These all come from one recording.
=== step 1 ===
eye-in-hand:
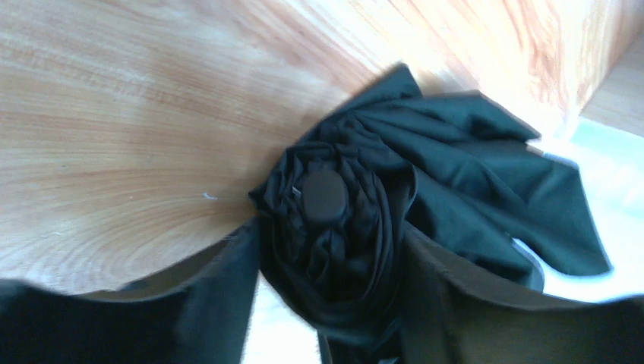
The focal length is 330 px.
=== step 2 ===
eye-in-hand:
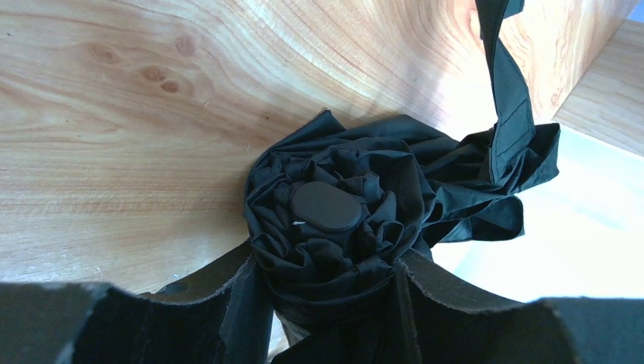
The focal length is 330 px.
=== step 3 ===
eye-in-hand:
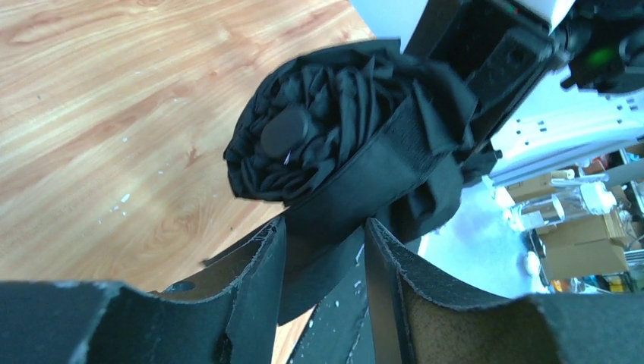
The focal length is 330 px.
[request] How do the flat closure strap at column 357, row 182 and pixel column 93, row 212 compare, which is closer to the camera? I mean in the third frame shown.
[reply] flat closure strap at column 357, row 182
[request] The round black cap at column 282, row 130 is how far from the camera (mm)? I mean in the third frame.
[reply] 130
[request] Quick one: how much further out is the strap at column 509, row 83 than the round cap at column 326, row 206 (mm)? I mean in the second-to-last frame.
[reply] 37
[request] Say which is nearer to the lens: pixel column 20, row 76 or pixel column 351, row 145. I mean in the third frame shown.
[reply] pixel column 351, row 145
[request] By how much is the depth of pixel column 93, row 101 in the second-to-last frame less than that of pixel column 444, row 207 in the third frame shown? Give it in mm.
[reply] 80
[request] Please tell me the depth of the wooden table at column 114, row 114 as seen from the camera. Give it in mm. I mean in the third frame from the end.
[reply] 90
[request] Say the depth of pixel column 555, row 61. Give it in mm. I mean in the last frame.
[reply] 172
